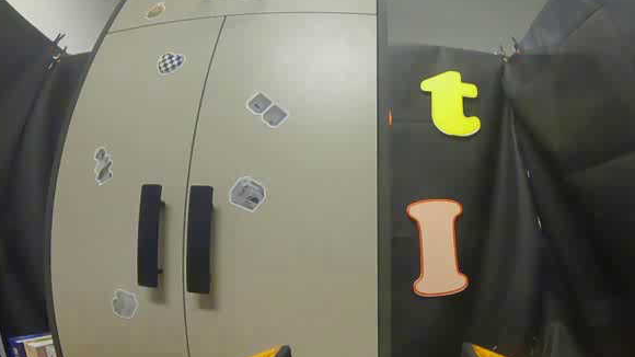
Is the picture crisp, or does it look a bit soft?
It looks a bit soft, with fine details blurred.
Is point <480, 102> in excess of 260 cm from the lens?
No.
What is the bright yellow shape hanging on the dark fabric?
A lowercase letter t
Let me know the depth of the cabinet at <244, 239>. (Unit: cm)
44.5
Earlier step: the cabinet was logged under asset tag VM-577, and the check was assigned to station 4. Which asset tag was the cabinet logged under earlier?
The cabinet was logged under asset tag VM-577.
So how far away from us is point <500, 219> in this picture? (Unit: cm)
95.3
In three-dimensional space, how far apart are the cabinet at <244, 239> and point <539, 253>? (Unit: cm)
86.3
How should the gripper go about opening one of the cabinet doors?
Grip its black vertical handle firmly and pull gently, letting the door swing on its hinge.
